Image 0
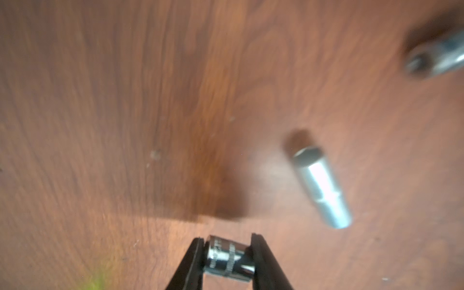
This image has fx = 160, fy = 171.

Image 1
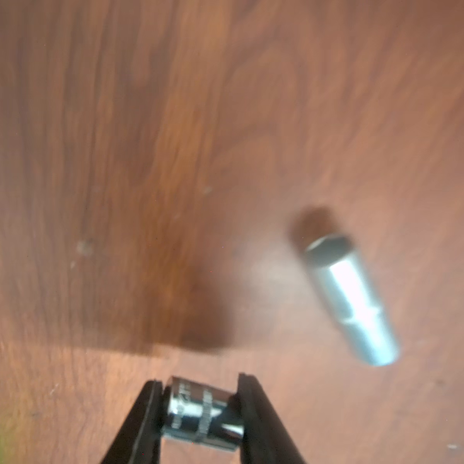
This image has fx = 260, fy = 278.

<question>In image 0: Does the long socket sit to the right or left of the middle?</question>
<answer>right</answer>
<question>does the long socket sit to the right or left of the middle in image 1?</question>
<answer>right</answer>
